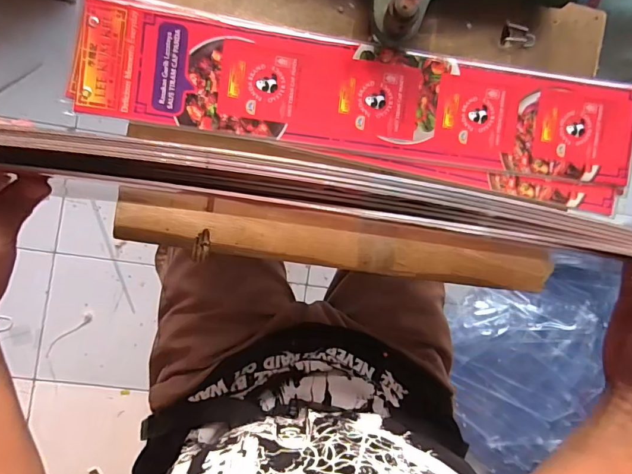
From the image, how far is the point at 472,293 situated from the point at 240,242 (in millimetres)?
845

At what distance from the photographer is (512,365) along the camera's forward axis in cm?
110.0

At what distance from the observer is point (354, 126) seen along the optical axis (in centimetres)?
42.1

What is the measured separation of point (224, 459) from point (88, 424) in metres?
1.034

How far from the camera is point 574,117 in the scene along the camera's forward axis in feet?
1.434

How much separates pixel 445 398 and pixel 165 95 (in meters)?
0.453

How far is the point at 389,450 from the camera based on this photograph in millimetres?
297

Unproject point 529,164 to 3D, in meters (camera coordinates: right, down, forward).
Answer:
(0.224, -0.076, 0.438)

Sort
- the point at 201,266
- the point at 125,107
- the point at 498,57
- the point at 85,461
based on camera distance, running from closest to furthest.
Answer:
1. the point at 125,107
2. the point at 498,57
3. the point at 201,266
4. the point at 85,461

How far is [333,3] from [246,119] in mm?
150

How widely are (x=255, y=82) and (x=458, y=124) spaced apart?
208 millimetres

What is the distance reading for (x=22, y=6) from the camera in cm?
112.2

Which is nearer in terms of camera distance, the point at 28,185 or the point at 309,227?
the point at 28,185

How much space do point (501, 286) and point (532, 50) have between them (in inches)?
10.08

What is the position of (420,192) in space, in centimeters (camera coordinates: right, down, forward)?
(7.4, -3.2, 30.0)

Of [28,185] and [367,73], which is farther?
[367,73]

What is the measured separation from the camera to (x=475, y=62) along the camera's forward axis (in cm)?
43.0

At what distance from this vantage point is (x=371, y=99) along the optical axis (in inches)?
16.55

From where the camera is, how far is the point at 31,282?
1060 mm

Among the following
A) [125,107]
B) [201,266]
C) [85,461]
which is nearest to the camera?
[125,107]

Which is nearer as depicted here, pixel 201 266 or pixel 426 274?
pixel 426 274

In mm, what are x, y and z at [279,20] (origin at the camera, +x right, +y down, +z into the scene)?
(-36, -214, 419)

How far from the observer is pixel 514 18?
434mm
